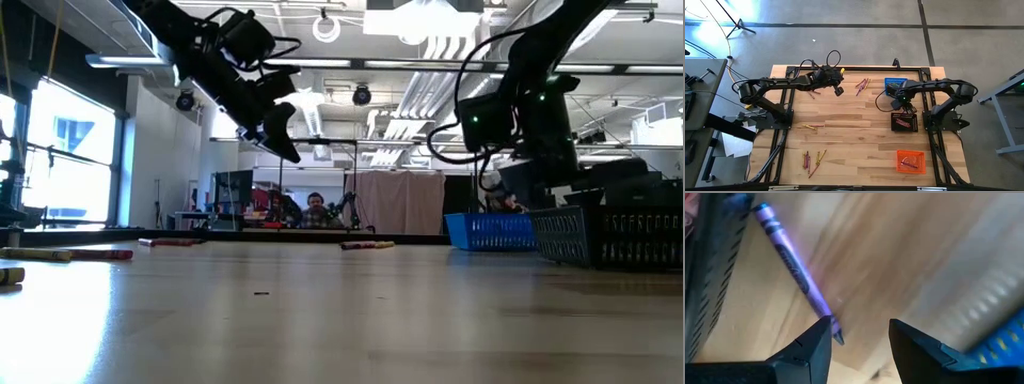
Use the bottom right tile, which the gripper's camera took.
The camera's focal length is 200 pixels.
(1) How far is the dark basket near (706, 273) from the end effector fingertips? In meters, please. Round it. Number only.
Solution: 0.08
